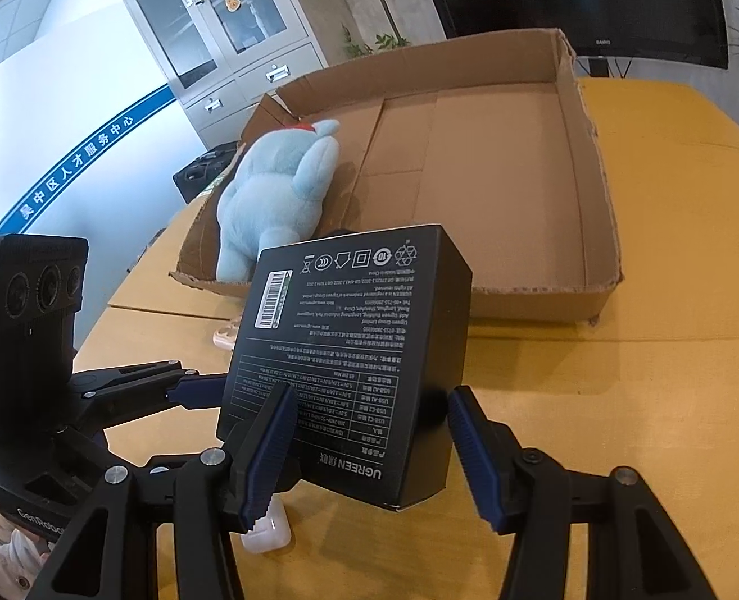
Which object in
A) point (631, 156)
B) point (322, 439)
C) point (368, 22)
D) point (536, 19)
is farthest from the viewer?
point (368, 22)

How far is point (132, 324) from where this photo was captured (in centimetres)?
53.3

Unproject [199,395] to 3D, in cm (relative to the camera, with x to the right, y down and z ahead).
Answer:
(-9.1, 5.2, 16.3)

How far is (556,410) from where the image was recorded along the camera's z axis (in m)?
0.215

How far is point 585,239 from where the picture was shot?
0.828 feet

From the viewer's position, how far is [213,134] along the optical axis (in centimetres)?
136.1

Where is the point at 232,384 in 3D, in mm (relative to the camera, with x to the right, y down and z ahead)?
(-64, 40, 148)

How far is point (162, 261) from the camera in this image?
25.94 inches

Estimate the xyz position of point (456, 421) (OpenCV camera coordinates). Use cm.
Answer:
(2.9, 4.0, 10.6)

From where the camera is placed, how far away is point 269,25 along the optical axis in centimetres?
92.4

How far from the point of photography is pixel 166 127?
1.259 m

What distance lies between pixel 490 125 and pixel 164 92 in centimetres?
158.9

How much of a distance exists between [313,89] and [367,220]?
26.6 cm

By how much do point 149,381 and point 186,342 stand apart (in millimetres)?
311

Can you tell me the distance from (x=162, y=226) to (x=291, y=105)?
1.252m

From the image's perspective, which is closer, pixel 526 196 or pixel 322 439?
pixel 322 439

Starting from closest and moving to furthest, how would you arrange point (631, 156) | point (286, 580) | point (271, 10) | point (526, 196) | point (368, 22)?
point (286, 580) < point (526, 196) < point (631, 156) < point (271, 10) < point (368, 22)

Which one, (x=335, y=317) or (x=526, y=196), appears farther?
(x=526, y=196)

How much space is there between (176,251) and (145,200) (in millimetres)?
944

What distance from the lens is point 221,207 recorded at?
15.70 inches

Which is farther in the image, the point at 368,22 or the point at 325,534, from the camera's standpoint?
the point at 368,22

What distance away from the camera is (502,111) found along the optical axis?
34.5cm

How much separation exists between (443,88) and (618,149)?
27.6cm
